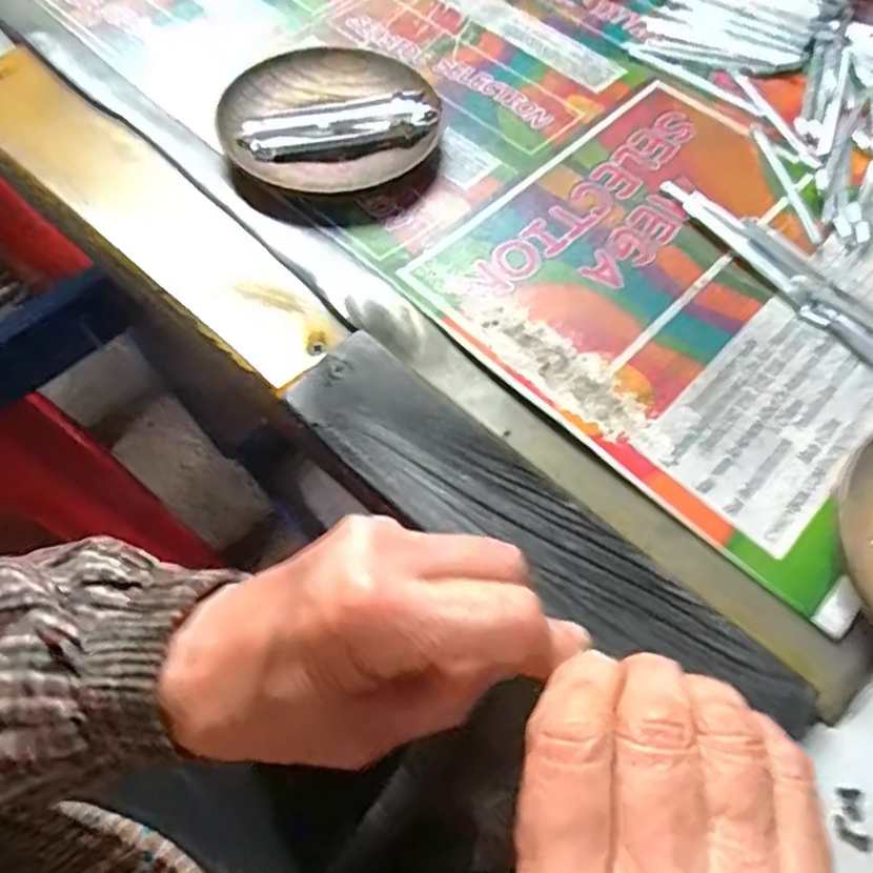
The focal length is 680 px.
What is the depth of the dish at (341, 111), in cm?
36.7
